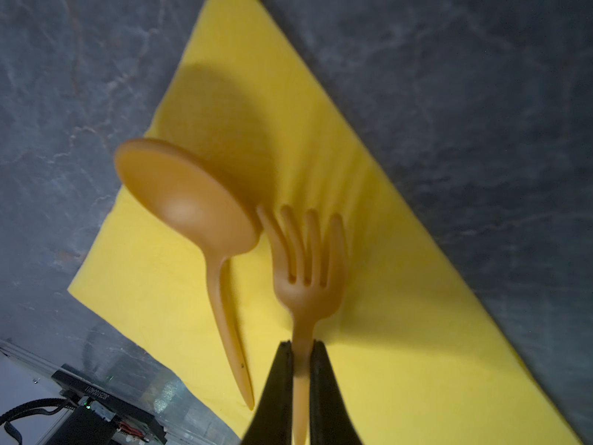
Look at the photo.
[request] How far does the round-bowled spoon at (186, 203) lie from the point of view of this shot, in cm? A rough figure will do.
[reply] 7 centimetres.
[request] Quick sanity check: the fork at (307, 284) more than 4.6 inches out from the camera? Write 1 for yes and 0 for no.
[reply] 0
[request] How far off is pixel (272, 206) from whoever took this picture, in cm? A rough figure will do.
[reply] 7 centimetres.
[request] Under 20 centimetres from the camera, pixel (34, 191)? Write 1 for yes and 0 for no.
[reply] 1
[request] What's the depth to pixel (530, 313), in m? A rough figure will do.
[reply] 0.07 metres.
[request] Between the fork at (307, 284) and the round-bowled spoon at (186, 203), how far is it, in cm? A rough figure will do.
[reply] 4 centimetres.
